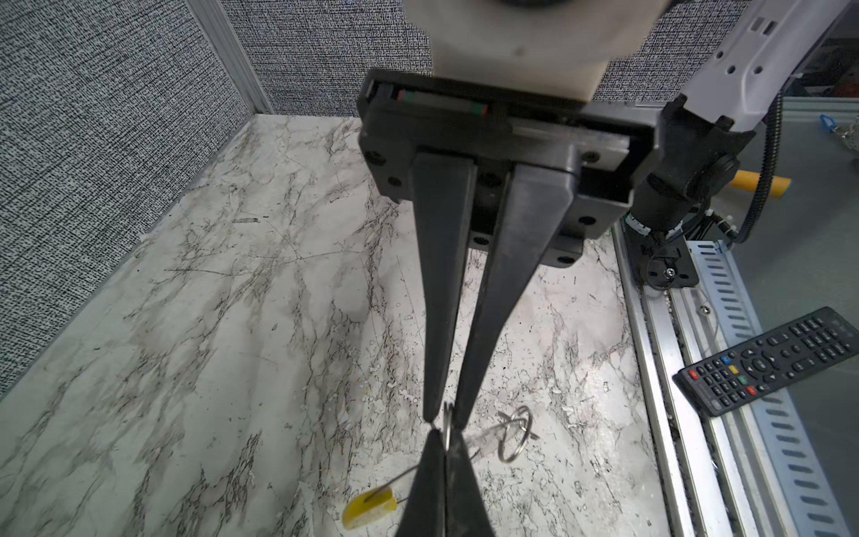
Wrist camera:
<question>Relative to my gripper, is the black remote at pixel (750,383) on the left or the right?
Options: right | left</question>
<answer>right</answer>
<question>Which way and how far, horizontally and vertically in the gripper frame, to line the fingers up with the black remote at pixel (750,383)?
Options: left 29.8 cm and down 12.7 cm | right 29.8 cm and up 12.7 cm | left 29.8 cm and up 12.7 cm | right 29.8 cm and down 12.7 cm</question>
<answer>right 29.8 cm and down 12.7 cm</answer>
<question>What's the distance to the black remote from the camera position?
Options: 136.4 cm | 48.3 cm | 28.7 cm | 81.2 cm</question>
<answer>28.7 cm</answer>
